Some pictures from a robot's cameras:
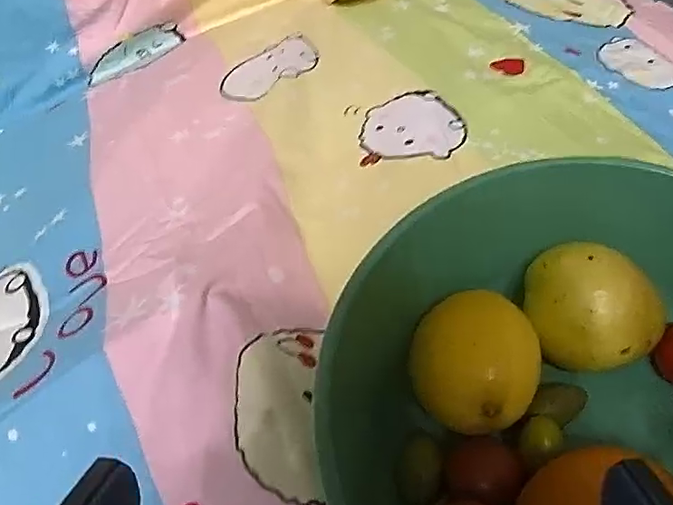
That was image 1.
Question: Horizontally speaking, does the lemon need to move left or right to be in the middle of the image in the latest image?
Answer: left

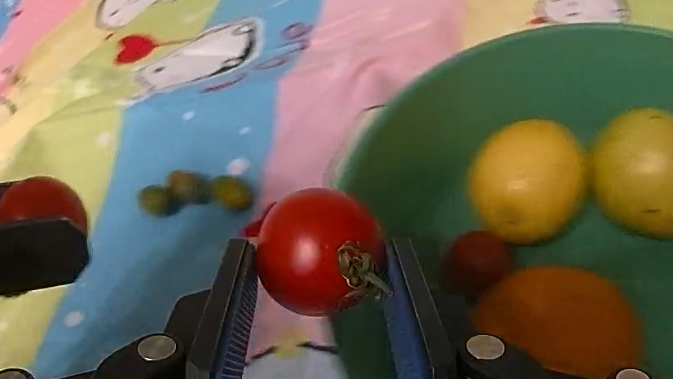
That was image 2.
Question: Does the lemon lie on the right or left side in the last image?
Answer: right

